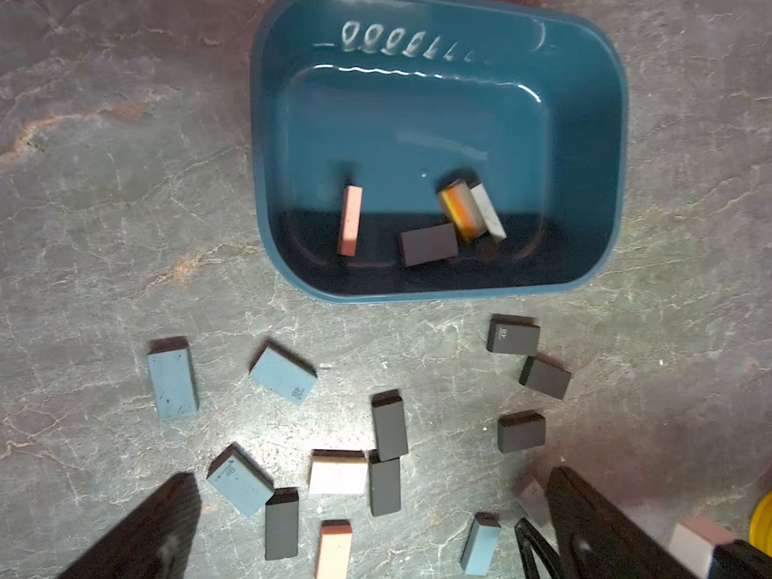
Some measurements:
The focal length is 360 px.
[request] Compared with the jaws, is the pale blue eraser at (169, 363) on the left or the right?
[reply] Left, as far as I can tell.
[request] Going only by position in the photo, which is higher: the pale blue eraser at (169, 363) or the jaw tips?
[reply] In the photo, the pale blue eraser at (169, 363) appears higher than the jaw tips.
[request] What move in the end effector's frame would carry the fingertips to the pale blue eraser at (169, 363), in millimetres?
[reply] Move the gripper 137 millimeters left, 66 millimeters down and 132 millimeters forward.
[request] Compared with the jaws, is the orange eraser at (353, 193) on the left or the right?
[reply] Left, as far as I can tell.
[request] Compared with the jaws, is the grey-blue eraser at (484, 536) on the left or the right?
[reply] Right, as far as I can tell.
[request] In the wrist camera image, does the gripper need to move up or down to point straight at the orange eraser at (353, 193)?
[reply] The gripper should go up.
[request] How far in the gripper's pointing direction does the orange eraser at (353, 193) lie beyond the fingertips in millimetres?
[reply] Roughly 179 millimeters ahead of the tips.
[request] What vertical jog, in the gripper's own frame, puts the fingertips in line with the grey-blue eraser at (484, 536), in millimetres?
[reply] It's 247 millimeters down.
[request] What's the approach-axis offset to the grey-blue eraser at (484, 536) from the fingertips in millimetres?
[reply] 130 millimeters or so.
